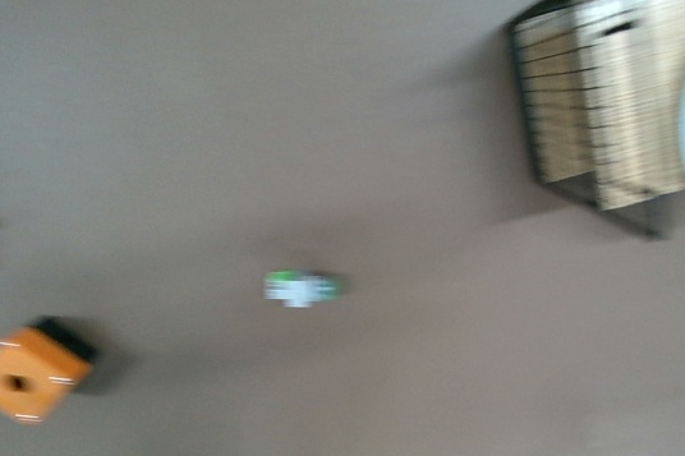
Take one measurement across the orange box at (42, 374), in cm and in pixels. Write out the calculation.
Actual span ≈ 8.0 cm
Opposite edges: (5, 337), (64, 396)
Span in pixels = √((64 - 5)² + (396 - 337)²) = 83 px
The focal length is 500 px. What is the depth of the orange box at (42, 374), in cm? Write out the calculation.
Distance from the camera = focal length × actual span / span in pixels = 500 × 8.0 / 83 = 48.2 cm
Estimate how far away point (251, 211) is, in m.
0.52
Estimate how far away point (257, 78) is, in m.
0.47
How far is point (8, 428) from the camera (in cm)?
59.9
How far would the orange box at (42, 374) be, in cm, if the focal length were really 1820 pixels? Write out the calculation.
Distance from the camera = focal length × actual span / span in pixels = 1820 × 8.0 / 83 = 175.4 cm
